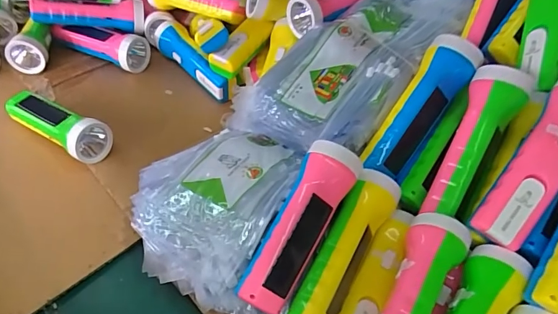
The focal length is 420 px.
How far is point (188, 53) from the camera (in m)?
0.62
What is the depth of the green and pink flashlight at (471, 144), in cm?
40.3
